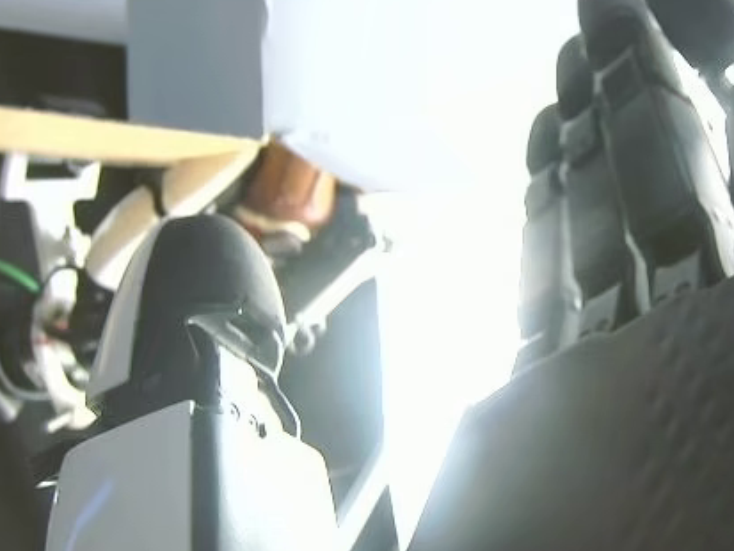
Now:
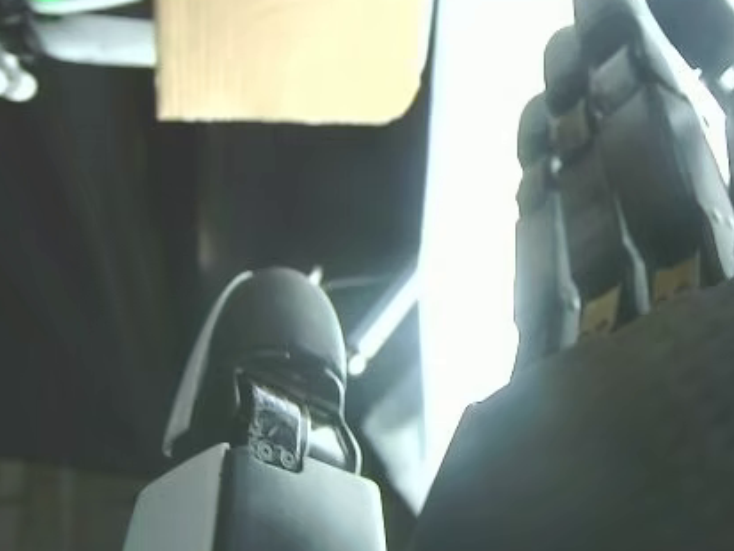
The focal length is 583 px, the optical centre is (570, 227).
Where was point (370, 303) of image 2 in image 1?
[345, 492]
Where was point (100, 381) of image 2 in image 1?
out of view
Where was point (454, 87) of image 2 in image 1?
[397, 279]
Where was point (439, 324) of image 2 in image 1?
[411, 507]
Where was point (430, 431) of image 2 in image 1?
out of view
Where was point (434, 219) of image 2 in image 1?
[393, 402]
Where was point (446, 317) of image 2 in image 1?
[417, 498]
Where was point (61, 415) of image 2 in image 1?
out of view
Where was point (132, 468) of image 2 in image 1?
out of view
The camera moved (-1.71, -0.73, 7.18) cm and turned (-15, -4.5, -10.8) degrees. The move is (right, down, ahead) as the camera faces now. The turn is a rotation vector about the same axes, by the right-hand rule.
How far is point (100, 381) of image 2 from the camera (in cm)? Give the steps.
Match in image 1: out of view, so can't triangulate
Depth ≈ 79.8 cm
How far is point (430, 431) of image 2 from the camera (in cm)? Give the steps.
Match in image 1: out of view, so can't triangulate
Depth ≈ 63.8 cm
